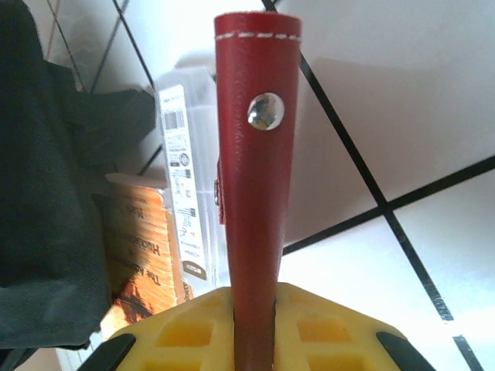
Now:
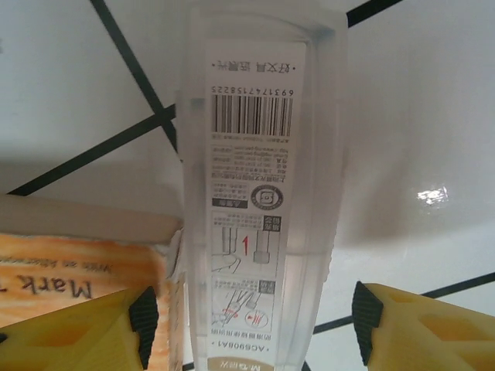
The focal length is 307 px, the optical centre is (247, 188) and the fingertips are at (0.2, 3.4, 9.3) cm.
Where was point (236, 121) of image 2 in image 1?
[170, 124]
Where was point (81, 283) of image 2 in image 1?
[139, 209]
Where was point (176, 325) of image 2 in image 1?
[172, 238]
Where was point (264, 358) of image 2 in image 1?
[201, 263]
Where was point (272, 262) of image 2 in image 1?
[192, 196]
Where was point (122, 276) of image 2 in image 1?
[150, 206]
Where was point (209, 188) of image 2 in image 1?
[168, 157]
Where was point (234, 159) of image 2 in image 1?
[173, 142]
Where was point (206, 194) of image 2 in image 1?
[168, 160]
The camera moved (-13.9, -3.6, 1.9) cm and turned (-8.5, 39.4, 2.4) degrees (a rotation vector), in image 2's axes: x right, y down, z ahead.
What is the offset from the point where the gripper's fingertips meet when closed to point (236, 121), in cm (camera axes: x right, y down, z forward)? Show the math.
In image 1: (170, 124)
Lens distortion: small
Corrected for the turn = (170, 124) rotated by (8.5, -39.4, -2.4) degrees = (-196, 24)
Disparity in x = -196 - 236 = -432 px
Pixels from centre = -196 - 247 = -443 px
Depth = (focal length * move right - pixels from centre * move ahead) / disparity = (307 * (-13.9) - (-443) * 1.9) / (-432) = (-4267.3 - (-841.7)) / (-432) = -3425.6 / (-432) = 7.9 cm
Right of the camera = (x - centre x) * depth / focal length = (236 - 247) * 7.9 / 307 = -0.3 cm
Down from the camera = (y - centre y) * depth / focal length = (121 - 188) * 7.9 / 307 = -1.7 cm
Offset = (right, down, depth) - fingertips = (-0.3, -1.7, 7.9) - (0.2, 3.4, 9.3) = (-0.5, -5.1, -1.4) cm
Is that point where the fingertips would close? no
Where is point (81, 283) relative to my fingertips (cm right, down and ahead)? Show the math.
In image 1: (139, 209)
Lens distortion: small
Corrected for the turn = (139, 209) rotated by (8.5, -39.4, -2.4) degrees = (-258, 175)
Disparity in x = -258 - 81 = -339 px
Pixels from centre = -258 - 247 = -505 px
Depth = (focal length * move right - pixels from centre * move ahead) / disparity = (307 * (-13.9) - (-505) * 1.9) / (-339) = (-4267.3 - (-959.5)) / (-339) = -3307.8 / (-339) = 9.8 cm
Right of the camera = (x - centre x) * depth / focal length = (81 - 247) * 9.8 / 307 = -5.3 cm
Down from the camera = (y - centre y) * depth / focal length = (283 - 188) * 9.8 / 307 = 3.0 cm
Offset = (right, down, depth) - fingertips = (-5.3, 3.0, 9.8) - (0.2, 3.4, 9.3) = (-5.5, -0.4, 0.5) cm
Is that point where the fingertips would close? no
